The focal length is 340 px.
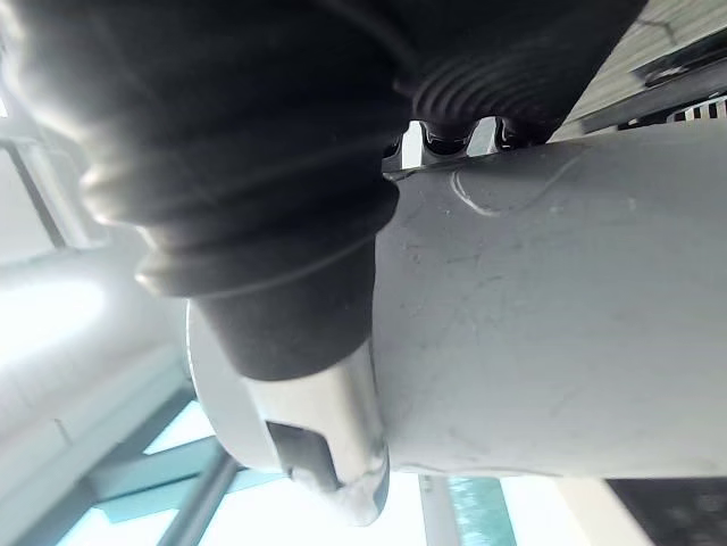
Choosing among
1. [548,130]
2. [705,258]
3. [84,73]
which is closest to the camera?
[84,73]

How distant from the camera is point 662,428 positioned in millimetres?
76

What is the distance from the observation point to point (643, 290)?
2.97 inches

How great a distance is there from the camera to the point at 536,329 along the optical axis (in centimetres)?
8.1

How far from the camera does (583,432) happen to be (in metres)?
0.08

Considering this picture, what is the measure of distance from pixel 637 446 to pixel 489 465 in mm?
33

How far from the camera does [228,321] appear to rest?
2.52 inches

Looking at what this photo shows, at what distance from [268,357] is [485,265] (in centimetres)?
5.6

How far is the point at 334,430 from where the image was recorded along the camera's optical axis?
0.07 metres

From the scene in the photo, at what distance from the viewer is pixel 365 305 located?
0.236ft

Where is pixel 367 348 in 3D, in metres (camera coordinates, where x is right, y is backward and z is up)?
(0.003, -0.077, -0.014)

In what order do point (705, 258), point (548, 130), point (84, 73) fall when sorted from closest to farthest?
point (84, 73) < point (705, 258) < point (548, 130)

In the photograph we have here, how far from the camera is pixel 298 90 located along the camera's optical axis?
48 millimetres

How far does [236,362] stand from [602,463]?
0.09 m

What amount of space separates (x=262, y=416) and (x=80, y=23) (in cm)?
7.0

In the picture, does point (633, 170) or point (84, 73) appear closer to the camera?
point (84, 73)

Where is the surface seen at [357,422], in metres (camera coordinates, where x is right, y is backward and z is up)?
(0.001, -0.077, -0.030)

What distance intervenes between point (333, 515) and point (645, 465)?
75mm

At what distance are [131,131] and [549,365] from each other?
92 millimetres

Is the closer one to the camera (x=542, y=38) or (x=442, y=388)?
(x=542, y=38)

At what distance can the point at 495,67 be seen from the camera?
0.227ft

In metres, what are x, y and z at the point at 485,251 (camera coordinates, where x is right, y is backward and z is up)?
(0.033, -0.086, 0.009)

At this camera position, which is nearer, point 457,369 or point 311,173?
point 311,173
